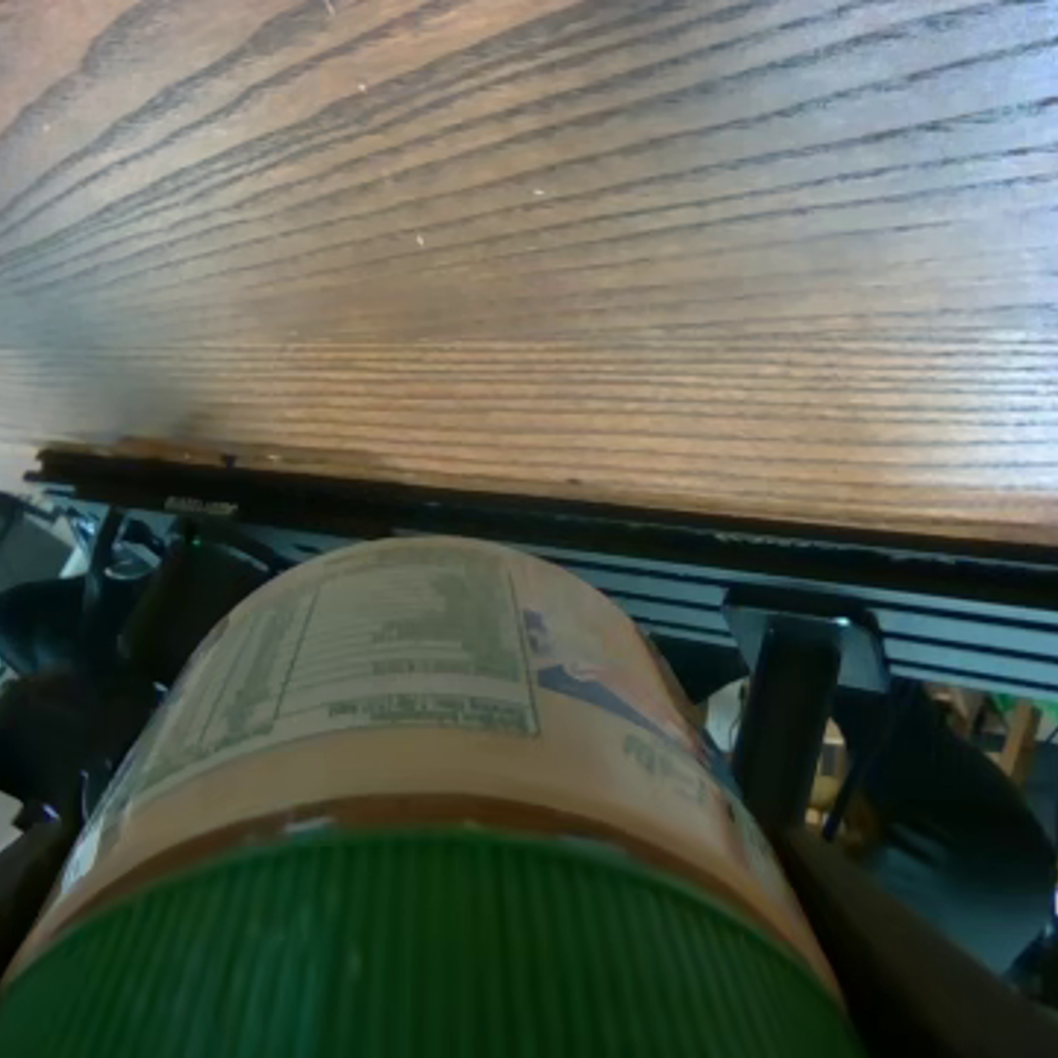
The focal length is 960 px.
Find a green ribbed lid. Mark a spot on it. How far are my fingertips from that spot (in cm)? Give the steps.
Where the fingertips would meet: pixel (450, 875), depth ≈ 9.5 cm
Green ribbed lid: pixel (365, 941), depth ≈ 6.0 cm
Ahead = object depth - fingertip depth = 6.0 - 9.5 = -3.5 cm
Right of the fingertips ≈ -0.5 cm
Down from the fingertips ≈ -0.9 cm
Total distance = sqrt(ahead^2 + right^2 + down^2) = sqrt((-3.5)^2 + (-0.5)^2 + (-0.9)^2) = 3.6 cm
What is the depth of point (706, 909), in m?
0.067
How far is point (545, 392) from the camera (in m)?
0.276
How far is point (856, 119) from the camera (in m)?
0.165
